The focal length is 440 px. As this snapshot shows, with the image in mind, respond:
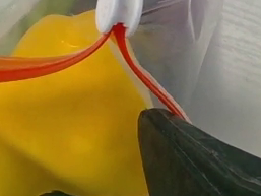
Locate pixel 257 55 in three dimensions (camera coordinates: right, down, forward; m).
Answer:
(0.080, -0.029, 0.308)

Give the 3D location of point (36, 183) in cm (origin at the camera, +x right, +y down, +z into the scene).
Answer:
(-3.6, 3.3, 16.9)

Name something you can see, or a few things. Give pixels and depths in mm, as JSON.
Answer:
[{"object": "yellow pepper", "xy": [63, 116], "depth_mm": 161}]

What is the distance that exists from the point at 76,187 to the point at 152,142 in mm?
46

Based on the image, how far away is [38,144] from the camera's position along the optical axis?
16.2 centimetres

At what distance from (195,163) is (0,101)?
8.8 centimetres

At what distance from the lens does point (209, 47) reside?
1.057ft

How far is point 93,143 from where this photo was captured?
162 millimetres

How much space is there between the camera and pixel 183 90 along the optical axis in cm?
31.9

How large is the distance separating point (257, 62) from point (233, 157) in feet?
0.696

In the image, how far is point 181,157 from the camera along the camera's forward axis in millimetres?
112

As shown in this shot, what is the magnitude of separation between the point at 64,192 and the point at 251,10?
0.198 m

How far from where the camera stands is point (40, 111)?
161 mm

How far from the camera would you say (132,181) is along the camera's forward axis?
0.170 meters

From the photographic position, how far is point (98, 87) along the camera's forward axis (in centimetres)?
16.0
